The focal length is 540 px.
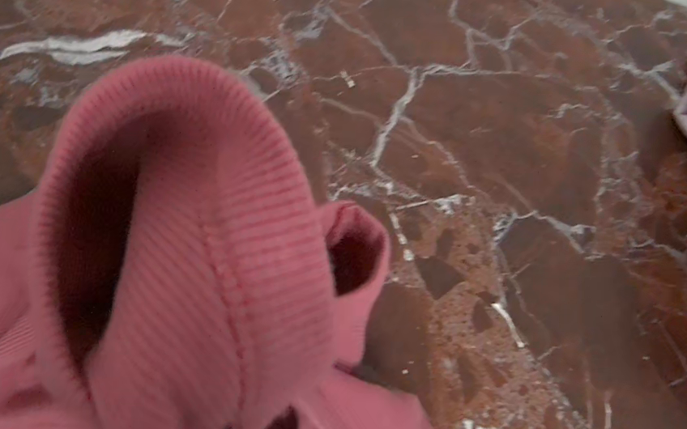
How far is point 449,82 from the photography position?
41.0 centimetres

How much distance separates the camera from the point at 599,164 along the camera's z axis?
17.62 inches

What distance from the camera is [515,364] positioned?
371 mm

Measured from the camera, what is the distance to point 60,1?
0.963 feet

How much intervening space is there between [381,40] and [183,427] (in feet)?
1.153

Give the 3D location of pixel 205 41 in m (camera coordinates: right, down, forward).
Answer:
(-0.088, -0.104, 0.332)

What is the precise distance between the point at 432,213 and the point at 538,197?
83 mm

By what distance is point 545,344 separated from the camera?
1.264 feet

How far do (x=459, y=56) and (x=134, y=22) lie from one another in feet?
0.770

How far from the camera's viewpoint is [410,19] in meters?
0.411

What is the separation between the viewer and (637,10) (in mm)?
517

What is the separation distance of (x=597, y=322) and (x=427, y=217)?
0.122 metres

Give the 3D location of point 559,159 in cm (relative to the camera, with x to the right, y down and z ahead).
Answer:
(14.1, -3.9, 43.3)

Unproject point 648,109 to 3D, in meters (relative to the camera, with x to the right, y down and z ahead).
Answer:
(0.220, -0.079, 0.486)

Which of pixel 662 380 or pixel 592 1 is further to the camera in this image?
pixel 592 1

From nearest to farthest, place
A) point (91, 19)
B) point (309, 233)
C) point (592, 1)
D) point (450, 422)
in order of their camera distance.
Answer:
point (309, 233) → point (91, 19) → point (450, 422) → point (592, 1)

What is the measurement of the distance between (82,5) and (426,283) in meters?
0.264

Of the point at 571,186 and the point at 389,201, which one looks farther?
the point at 571,186

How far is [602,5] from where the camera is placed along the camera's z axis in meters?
0.502

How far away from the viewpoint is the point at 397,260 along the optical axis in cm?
35.4

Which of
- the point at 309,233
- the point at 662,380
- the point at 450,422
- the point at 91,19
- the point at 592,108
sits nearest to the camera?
the point at 309,233

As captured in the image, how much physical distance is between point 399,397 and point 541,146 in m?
0.216
